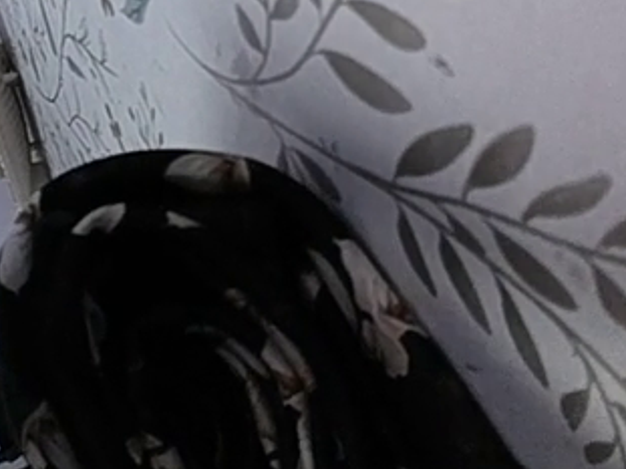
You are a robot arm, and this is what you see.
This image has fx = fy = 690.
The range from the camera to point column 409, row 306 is 75 mm.
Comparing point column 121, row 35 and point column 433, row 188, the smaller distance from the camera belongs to point column 433, row 188.
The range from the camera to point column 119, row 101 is 168 mm.
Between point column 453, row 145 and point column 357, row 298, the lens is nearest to point column 453, row 145.
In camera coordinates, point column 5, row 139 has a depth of 481 mm.
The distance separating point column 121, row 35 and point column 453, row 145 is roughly 104 mm.
